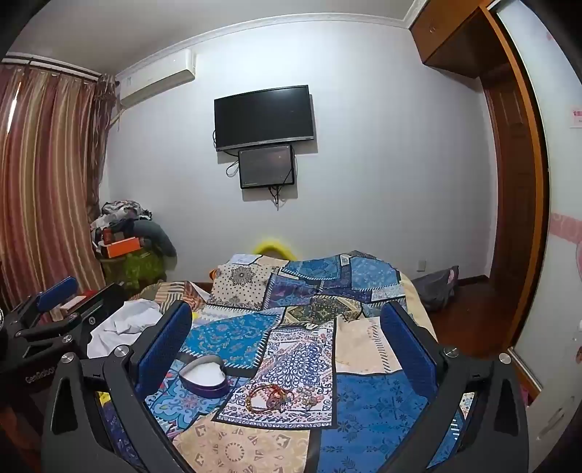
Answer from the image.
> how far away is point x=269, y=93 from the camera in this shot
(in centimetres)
140.7 centimetres, roughly.
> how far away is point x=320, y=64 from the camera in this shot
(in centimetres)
136.2 centimetres from the camera.
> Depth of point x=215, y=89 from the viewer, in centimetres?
149.6 centimetres from the camera.
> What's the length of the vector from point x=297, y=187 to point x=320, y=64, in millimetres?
About 1049 millimetres apart.
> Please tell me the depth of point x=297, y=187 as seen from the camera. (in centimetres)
About 161.5 centimetres.
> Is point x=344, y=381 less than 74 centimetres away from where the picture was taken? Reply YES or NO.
YES
